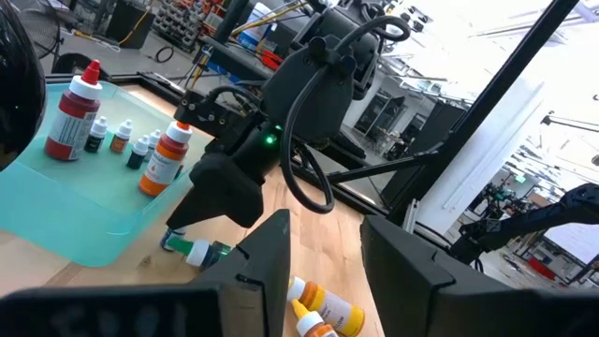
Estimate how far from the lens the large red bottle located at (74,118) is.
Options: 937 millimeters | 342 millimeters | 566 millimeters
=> 342 millimeters
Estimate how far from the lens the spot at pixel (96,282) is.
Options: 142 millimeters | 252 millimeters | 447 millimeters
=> 252 millimeters
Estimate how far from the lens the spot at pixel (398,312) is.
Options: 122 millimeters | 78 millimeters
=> 78 millimeters
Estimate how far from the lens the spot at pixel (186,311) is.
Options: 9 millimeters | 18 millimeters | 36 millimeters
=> 36 millimeters
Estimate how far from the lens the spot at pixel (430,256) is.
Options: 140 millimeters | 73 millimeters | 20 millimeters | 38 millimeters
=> 73 millimeters
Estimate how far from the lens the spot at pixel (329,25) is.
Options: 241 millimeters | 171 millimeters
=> 241 millimeters
